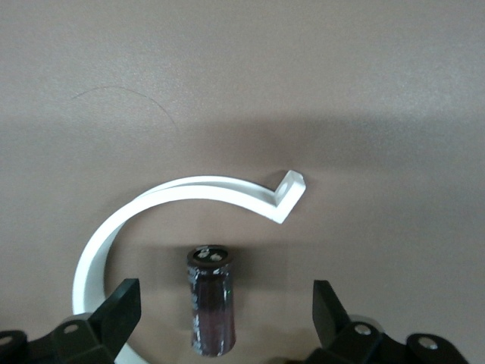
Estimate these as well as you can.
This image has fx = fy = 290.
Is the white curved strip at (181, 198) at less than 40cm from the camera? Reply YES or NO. YES
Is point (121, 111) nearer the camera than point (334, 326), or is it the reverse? point (334, 326)
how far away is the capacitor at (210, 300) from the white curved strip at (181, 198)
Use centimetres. 6.2
